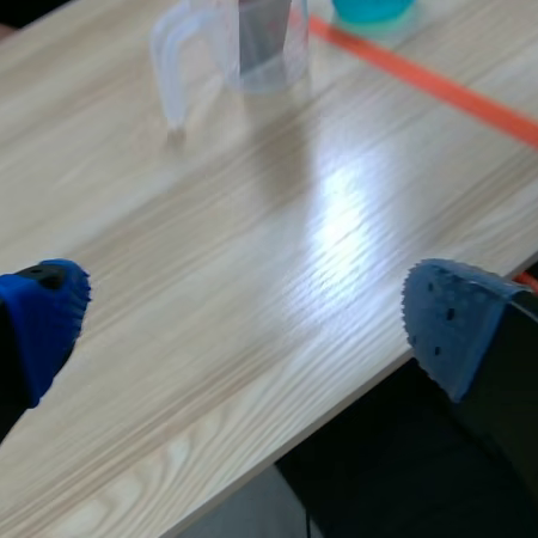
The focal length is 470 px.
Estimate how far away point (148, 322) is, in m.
0.298
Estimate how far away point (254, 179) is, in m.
0.344
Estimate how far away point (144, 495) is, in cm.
23.9
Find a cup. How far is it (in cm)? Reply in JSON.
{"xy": [255, 32], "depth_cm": 34.1}
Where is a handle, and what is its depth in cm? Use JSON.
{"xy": [179, 23], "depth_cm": 34.3}
